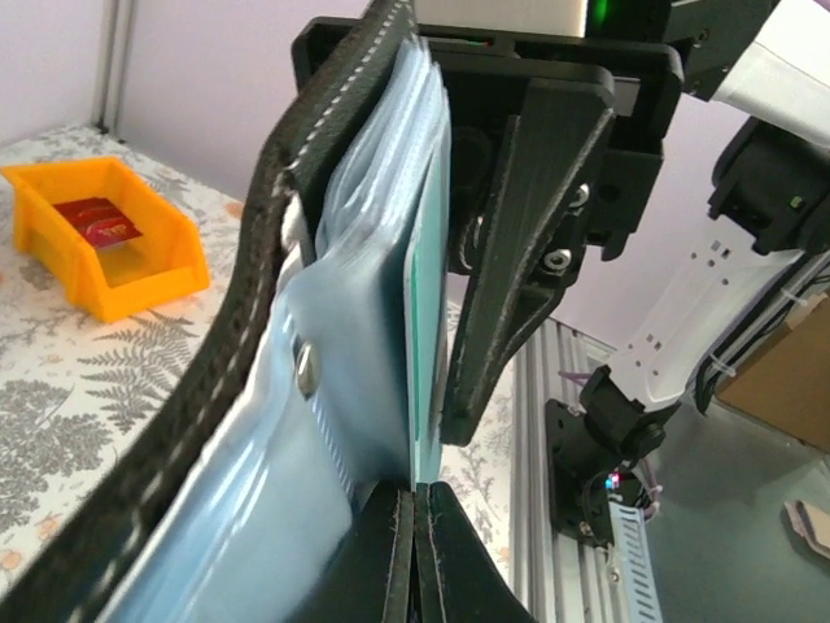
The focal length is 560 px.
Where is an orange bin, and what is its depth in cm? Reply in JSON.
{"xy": [97, 271], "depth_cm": 49.7}
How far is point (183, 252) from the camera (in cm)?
59.1
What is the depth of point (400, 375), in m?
0.09
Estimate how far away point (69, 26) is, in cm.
69.8
